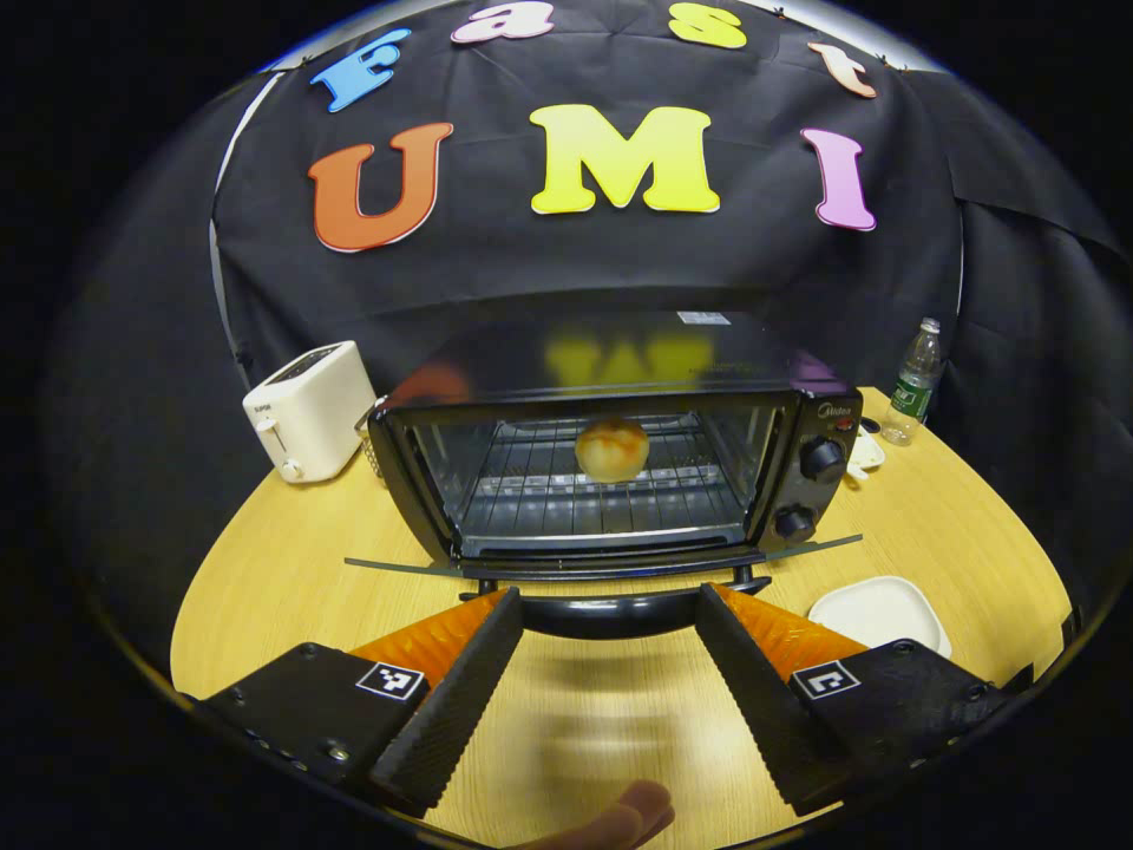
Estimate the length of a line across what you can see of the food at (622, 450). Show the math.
True size ~ 6.4 cm
Edges: (575, 450), (648, 450)
Size in pixels = 648 - 575 = 73 px
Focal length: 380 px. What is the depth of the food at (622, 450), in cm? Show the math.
Distance from the camera = focal length * true size / size in pixels = 380 * 6.4 / 73 = 33.3 cm
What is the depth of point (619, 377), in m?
0.225
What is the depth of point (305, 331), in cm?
52.4
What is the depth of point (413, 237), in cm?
49.0
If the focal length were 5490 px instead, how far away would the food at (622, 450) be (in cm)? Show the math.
Distance from the camera = focal length * true size / size in pixels = 5490 * 6.4 / 73 = 481.3 cm
